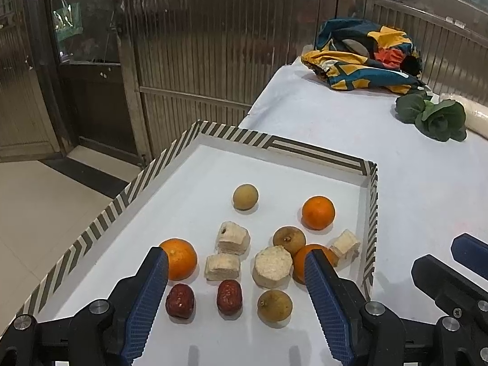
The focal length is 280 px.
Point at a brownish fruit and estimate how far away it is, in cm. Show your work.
Location: (289, 236)
Edges: (276, 230), (302, 246)
Apparent span = √((302 − 276)² + (246 − 230)²) = 31 px
Actual span ≈ 2.5 cm
Distance from the camera = focal length × actual span / apparent span = 280 × 2.5 / 31 = 22.6 cm
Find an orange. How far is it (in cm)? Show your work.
Location: (182, 256)
Edges: (175, 238), (186, 278)
Apparent span = √((186 − 175)² + (278 − 238)²) = 41 px
Actual span ≈ 3.3 cm
Distance from the camera = focal length × actual span / apparent span = 280 × 3.3 / 41 = 22.5 cm
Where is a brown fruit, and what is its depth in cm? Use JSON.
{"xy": [230, 288], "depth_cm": 19.6}
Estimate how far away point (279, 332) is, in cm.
18.4
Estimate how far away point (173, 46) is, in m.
0.890
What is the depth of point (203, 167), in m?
0.329
